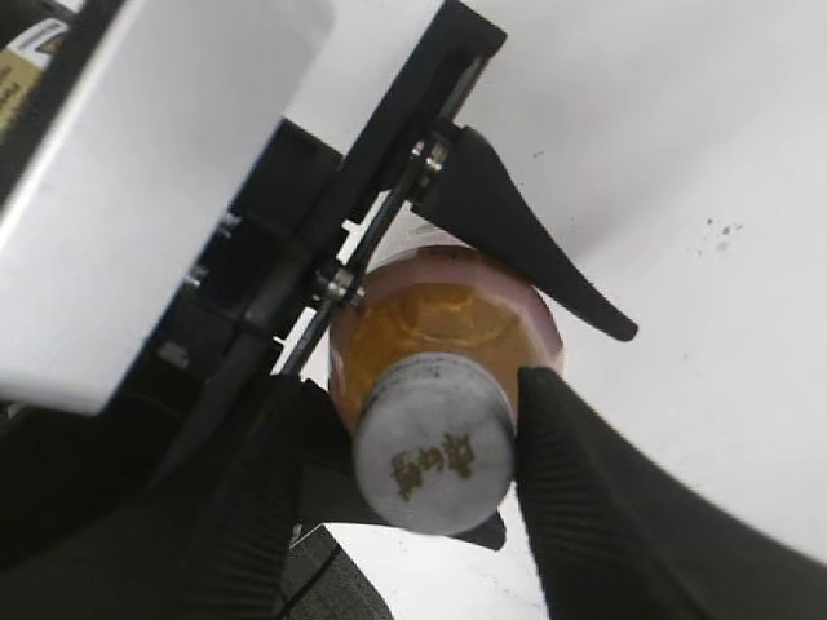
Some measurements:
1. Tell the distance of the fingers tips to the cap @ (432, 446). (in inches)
0.5 in
